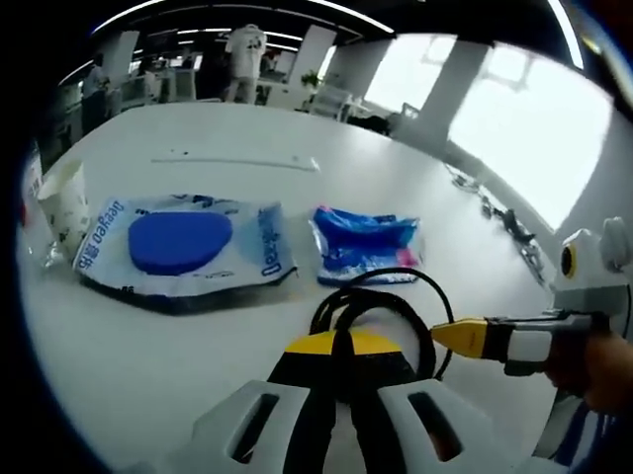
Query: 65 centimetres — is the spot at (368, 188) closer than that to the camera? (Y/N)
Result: Y.
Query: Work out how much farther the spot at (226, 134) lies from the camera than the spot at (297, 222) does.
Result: 12.8 centimetres.
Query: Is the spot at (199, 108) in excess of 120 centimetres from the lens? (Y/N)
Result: N.
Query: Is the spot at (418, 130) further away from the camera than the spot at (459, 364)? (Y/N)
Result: Y.
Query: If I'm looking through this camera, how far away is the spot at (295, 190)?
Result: 27.6 centimetres.
